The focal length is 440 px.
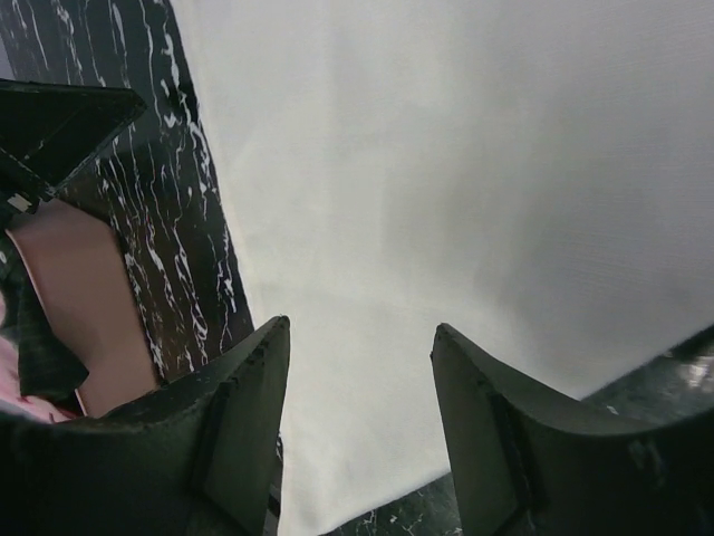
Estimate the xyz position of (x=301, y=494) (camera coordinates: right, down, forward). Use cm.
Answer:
(-4.8, 17.8, 35.0)

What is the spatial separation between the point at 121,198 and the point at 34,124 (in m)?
0.163

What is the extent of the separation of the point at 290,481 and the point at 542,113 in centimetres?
33.5

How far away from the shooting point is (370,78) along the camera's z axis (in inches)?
6.50

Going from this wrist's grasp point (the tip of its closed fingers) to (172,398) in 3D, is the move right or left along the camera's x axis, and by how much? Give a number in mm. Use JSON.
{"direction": "left", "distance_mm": 34}

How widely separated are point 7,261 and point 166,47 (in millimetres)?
291

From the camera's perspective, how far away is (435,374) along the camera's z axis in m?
0.141

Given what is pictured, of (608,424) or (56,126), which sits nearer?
(608,424)

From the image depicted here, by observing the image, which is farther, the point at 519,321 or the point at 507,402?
the point at 519,321

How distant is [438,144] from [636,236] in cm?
7.0

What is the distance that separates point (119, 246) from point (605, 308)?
467 millimetres

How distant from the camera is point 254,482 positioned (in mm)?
104

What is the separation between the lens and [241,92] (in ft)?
0.731

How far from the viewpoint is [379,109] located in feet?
0.549

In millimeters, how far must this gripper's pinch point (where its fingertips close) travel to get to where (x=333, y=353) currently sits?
103

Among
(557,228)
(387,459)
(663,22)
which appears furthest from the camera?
(387,459)

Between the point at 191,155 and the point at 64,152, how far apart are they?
73 mm

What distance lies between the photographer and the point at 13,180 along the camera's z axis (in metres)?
0.250

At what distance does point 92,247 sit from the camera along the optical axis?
43.8 cm

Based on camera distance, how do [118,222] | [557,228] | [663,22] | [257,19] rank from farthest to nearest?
1. [118,222]
2. [257,19]
3. [557,228]
4. [663,22]

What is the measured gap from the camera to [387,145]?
171 mm

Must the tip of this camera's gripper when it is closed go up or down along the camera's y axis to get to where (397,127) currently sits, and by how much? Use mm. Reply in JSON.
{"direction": "up", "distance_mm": 74}

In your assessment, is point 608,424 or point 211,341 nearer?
point 608,424

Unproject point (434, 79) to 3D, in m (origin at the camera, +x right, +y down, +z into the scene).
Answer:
(0.025, -0.065, 0.148)

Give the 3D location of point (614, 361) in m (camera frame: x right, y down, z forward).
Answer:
(0.081, 0.028, 0.139)

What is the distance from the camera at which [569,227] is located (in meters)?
0.134

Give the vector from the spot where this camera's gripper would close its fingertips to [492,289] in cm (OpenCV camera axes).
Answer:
(5.0, -1.3, 1.1)
